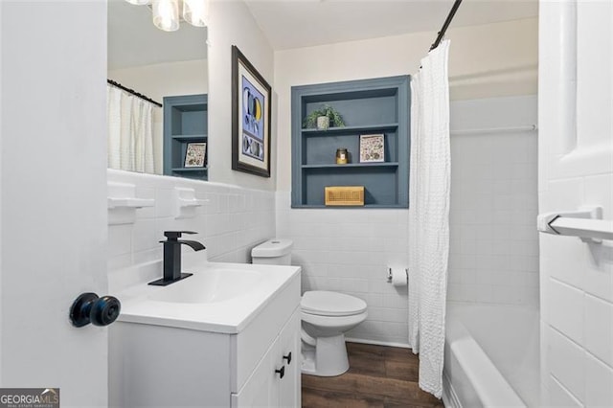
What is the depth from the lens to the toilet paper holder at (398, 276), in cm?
211.3
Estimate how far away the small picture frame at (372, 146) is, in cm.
233.8
